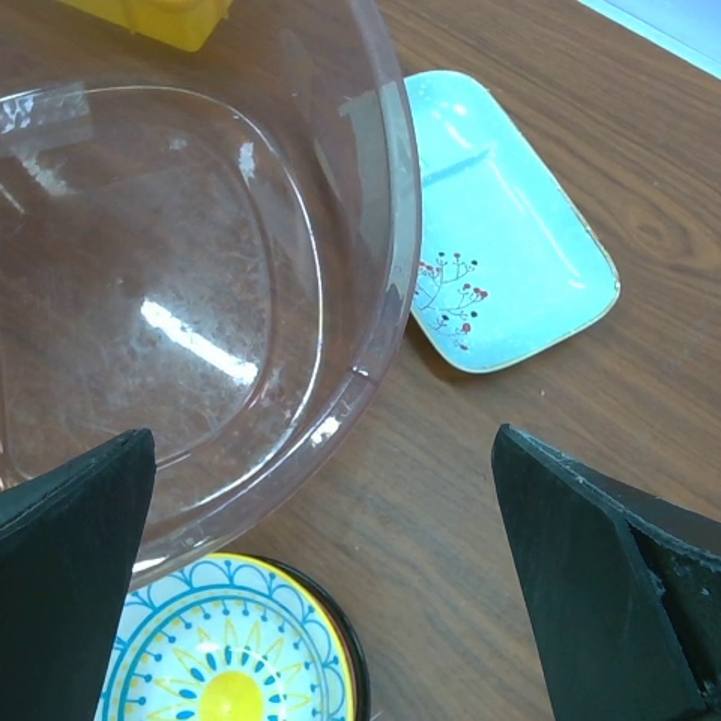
> Where is the yellow tray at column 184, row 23 left-right relative to the gripper fingers, and how far?
left 0.107 m
> Measured only along the gripper's pointing direction, how far away from the fingertips is the yellow tray?
0.401 m
> Checking alignment with the blue floral plate at column 227, row 639: does the arm go left or right?
left
